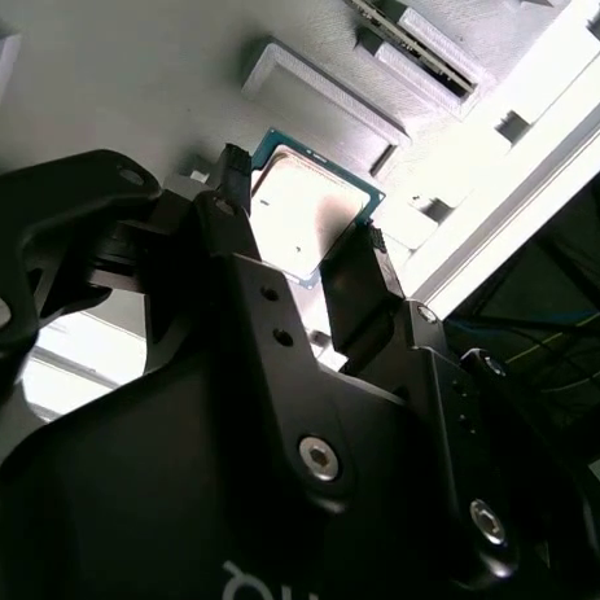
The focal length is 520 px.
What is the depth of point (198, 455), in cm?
6.9
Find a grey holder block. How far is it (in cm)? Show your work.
Pixel: (329, 117)
Opposite edges: (252, 67), (392, 158)
Apparent span = sqrt((392 - 252)^2 + (158 - 67)^2) = 167 px
Actual span: about 5.5 cm
Distance from the camera = focal length * actual span / apparent span = 520 * 5.5 / 167 = 17.1 cm
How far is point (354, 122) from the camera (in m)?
0.17
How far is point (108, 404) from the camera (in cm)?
6.9
